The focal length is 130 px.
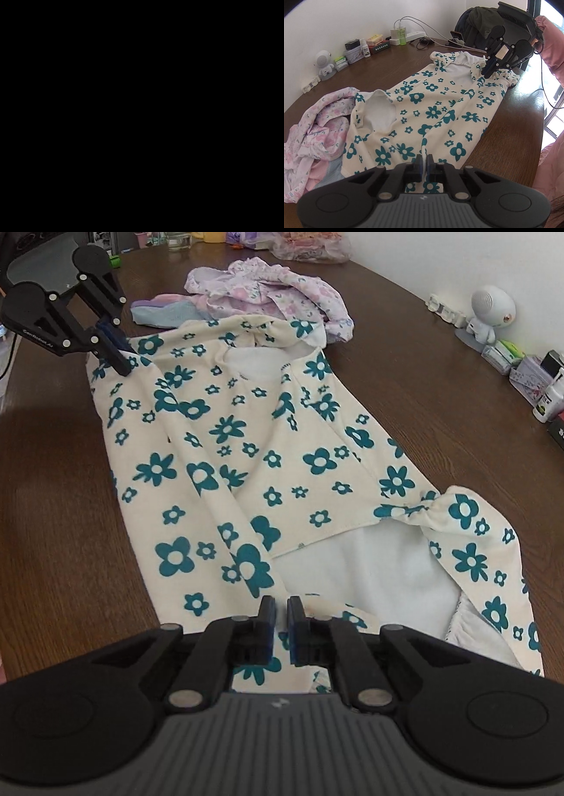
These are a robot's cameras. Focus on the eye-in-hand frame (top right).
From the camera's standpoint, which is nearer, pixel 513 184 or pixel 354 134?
pixel 513 184

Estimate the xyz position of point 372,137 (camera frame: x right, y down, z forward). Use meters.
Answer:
(-0.087, 0.018, 0.206)

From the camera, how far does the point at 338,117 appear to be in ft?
0.759

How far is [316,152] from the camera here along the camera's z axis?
0.162 metres

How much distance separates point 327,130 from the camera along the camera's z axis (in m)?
0.200

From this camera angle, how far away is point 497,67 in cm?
24.7

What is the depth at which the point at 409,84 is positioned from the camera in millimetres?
324

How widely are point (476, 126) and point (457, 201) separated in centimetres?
18.5

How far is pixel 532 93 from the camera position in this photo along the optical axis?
311 mm

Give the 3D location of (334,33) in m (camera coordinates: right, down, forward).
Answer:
(-0.404, -0.417, 0.365)

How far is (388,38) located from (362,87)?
0.441 meters

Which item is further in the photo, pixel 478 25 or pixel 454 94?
pixel 478 25

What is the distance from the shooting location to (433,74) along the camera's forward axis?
13.59 inches

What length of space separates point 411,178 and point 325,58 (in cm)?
56.9

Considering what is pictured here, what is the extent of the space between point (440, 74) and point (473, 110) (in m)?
0.150

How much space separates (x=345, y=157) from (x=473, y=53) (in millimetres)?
576

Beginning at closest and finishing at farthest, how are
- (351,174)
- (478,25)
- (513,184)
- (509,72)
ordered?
(513,184) → (351,174) → (509,72) → (478,25)

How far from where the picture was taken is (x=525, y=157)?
19.2 centimetres

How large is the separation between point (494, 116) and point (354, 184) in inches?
11.01

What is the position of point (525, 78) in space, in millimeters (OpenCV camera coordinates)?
(391, -186, 365)

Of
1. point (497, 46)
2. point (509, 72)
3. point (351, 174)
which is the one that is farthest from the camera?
point (509, 72)

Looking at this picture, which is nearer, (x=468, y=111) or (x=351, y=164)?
(x=351, y=164)

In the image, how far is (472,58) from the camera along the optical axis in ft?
1.287
